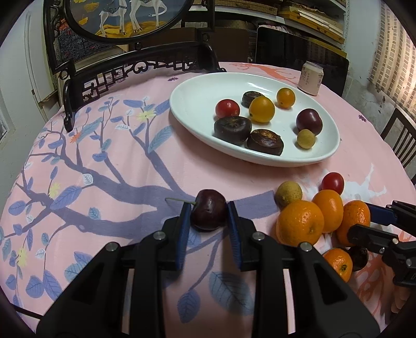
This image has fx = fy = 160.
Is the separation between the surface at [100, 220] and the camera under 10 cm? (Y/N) N
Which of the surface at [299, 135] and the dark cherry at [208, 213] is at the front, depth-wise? dark cherry at [208, 213]
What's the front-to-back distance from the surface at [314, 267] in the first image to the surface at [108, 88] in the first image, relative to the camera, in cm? 23.4
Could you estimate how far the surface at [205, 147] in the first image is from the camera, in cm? 18.1
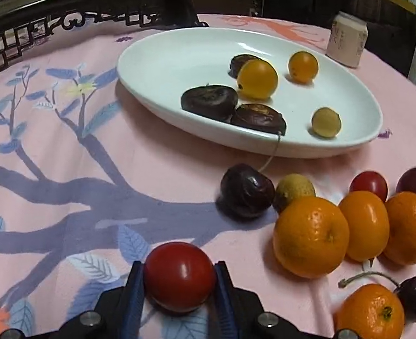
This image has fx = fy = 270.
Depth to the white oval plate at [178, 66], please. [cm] 28.1
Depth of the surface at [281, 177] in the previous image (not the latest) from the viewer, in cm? 15.8
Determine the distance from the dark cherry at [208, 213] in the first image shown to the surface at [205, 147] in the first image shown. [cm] 9.0
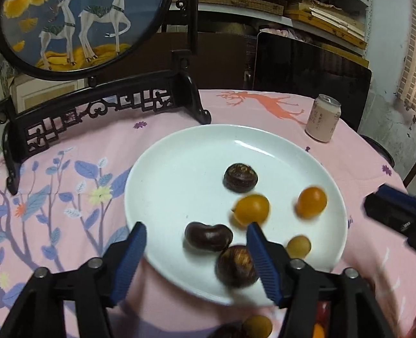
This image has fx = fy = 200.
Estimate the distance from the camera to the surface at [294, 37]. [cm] 94.1
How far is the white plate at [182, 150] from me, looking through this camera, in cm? 27.2
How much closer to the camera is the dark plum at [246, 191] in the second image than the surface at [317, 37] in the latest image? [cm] 83.2
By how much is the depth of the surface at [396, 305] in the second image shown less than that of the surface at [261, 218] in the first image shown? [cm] 3.6
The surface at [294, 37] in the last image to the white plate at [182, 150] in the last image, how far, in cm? 118.8
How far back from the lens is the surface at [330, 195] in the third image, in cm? 22.1
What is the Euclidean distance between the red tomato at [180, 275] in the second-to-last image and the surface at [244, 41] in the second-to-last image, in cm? 32.4
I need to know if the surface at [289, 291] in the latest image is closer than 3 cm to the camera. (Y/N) N
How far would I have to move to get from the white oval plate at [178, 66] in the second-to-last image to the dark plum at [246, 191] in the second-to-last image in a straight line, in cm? 19.6
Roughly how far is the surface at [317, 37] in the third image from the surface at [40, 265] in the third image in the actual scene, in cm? 159.6
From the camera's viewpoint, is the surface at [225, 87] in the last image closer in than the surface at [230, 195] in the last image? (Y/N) N
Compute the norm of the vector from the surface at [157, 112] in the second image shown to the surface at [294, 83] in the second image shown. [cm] 18.4
